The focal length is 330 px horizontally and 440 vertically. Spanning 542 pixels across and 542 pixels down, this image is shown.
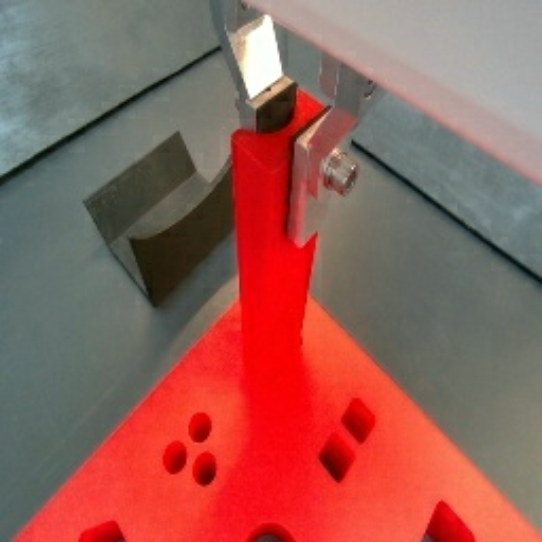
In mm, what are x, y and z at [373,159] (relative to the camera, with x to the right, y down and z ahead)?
(136, -107, 413)

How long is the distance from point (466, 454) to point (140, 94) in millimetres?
494

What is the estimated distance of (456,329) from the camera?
0.310 meters

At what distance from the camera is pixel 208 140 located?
1.385 ft

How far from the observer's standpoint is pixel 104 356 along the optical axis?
0.291 m

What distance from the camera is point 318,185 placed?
0.123 meters

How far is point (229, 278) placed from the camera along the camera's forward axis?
0.331 m

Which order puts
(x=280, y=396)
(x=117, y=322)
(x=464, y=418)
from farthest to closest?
(x=117, y=322), (x=464, y=418), (x=280, y=396)

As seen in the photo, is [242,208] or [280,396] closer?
[242,208]

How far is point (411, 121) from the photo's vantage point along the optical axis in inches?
15.23

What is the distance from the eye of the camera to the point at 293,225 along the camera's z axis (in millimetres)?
139

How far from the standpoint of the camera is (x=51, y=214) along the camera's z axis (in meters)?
0.363

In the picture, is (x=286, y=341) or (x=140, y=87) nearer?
(x=286, y=341)

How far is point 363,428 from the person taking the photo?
23.2 cm

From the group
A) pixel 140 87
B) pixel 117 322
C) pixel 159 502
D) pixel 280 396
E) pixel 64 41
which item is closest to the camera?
pixel 159 502

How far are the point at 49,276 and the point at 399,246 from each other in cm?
35.9

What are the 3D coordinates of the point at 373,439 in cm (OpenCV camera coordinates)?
(7.1, 8.2, 21.6)

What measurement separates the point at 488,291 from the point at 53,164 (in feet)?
1.638

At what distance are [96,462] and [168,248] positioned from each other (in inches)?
5.40

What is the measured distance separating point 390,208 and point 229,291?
0.647ft

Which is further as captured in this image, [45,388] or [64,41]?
[64,41]

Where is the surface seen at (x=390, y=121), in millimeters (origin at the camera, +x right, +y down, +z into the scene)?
(152, -138, 398)

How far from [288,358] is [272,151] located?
13.3 centimetres
